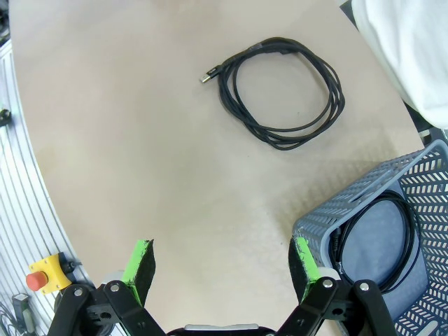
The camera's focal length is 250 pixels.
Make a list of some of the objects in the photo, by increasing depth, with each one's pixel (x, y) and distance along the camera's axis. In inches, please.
- gray plastic basket: [421, 177]; 11.6 in
- black coiled cable: [339, 237]; 12.9 in
- black coiled cable: [227, 71]; 13.4 in

